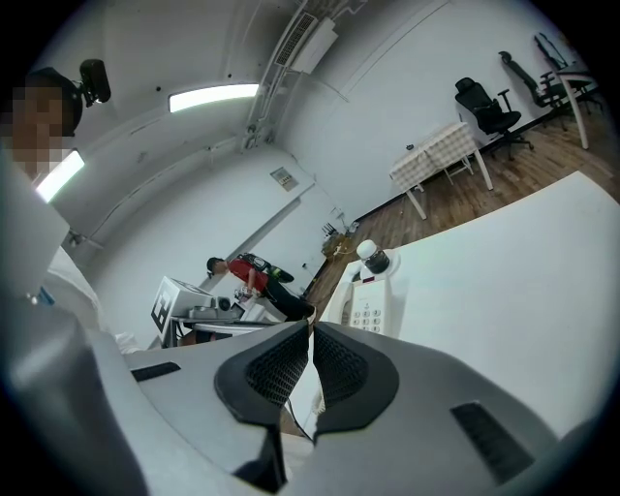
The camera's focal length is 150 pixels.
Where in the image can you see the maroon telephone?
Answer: I can't find the maroon telephone in this picture.
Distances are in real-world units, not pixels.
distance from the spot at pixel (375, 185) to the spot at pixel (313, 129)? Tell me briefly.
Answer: 5.7 ft or so.
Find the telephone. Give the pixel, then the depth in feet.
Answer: (368, 312), 1.0 ft
